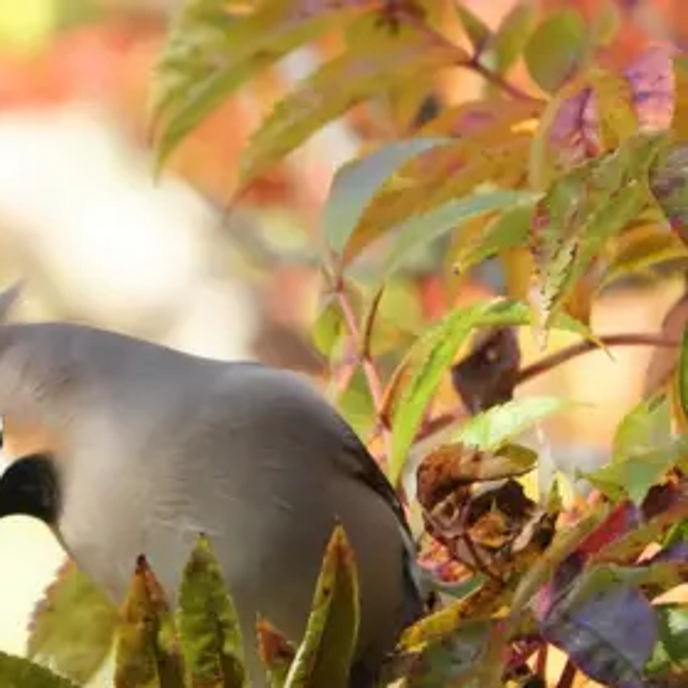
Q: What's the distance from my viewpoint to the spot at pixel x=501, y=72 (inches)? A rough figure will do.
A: The spot at pixel x=501, y=72 sits 22 inches from the camera.
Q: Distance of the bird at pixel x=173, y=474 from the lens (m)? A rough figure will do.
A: In camera coordinates, the bird at pixel x=173, y=474 has a depth of 0.52 meters.
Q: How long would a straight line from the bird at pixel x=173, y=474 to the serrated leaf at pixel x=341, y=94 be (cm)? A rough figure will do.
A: The straight-line distance between the bird at pixel x=173, y=474 and the serrated leaf at pixel x=341, y=94 is 7 centimeters.
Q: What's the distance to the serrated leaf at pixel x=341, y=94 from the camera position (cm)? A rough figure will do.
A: The z-distance from the camera to the serrated leaf at pixel x=341, y=94 is 52 centimeters.
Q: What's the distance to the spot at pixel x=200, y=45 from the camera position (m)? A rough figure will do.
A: The distance from the camera to the spot at pixel x=200, y=45 is 0.55 meters.
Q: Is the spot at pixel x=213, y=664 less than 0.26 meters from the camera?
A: no
